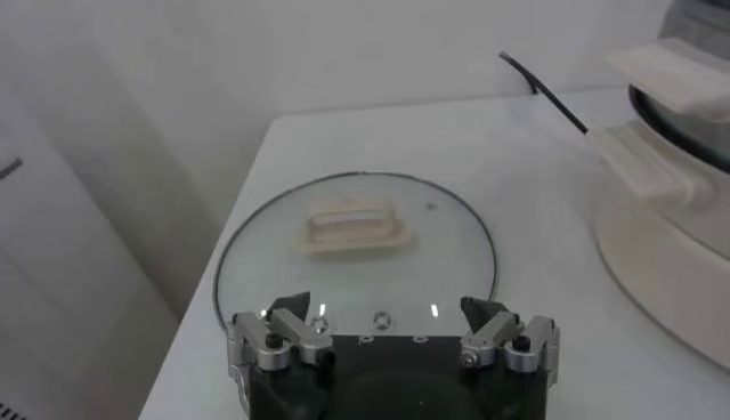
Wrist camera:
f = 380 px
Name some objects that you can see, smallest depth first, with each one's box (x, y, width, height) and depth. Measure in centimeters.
cream electric pot: [592, 0, 138, 369]; 25.9 cm
glass pot lid: [214, 172, 283, 164]; 36.9 cm

